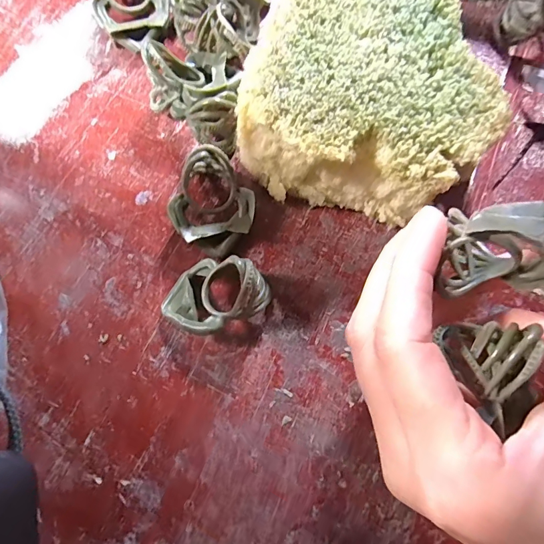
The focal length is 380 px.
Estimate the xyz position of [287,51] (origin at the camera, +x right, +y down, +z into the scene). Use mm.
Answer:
(6, -84, 147)

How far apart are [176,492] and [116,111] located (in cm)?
17.1

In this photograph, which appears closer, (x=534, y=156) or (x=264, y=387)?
(x=264, y=387)

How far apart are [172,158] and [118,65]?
60 mm

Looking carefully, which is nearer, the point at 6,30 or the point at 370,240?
the point at 370,240

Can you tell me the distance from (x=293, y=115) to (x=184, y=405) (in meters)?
0.119

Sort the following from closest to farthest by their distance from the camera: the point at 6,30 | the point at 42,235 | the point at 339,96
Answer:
the point at 339,96
the point at 42,235
the point at 6,30

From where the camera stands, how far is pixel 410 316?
105mm

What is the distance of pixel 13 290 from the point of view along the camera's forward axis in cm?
16.3

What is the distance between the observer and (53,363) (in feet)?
0.514

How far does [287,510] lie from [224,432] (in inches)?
1.44

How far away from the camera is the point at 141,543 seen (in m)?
0.141

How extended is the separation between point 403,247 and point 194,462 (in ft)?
0.366

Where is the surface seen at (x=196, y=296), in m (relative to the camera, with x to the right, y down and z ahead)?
(-0.030, 0.010, 0.156)

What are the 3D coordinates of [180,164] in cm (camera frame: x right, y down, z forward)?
(-4.3, -5.0, 18.1)

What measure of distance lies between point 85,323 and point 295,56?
0.136 metres

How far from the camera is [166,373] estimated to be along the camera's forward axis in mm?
156

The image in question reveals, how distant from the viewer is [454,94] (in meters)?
0.144

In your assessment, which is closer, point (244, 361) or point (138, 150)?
point (244, 361)

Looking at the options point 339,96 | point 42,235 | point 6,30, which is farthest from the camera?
point 6,30

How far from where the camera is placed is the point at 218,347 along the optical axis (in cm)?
16.0

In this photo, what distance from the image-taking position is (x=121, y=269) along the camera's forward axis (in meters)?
0.167

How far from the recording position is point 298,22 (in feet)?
0.493
